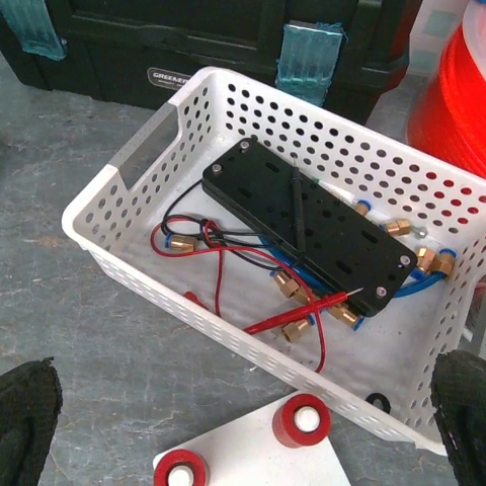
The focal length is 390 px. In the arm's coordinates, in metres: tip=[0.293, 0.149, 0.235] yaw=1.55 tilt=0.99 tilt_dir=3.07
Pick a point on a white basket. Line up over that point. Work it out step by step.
White basket: at (386, 358)
Spot straight below the gripper: (216, 434)
Gap right in the image: about 0.138 m
Gap up in the image: about 0.056 m
Image right, in the arm's axes = (cos(yaw), sin(yaw)) = (cos(1.55), sin(1.55)) = (0.021, 1.000)
Image up, in the arm's axes = (-sin(yaw), cos(yaw)) = (-1.000, 0.021)
Move = gap right * image right + gap up * image up = 0.138 * (0.021, 1.000) + 0.056 * (-1.000, 0.021) = (-0.053, 0.139) m
Goal = tip + move = (0.293, 0.149) + (-0.053, 0.139) = (0.240, 0.288) m
Length of the move = sqrt((-0.053)^2 + 0.139^2) = 0.149 m
Lined up to begin with (within 0.02 m)? 0.149 >= 0.02, so no
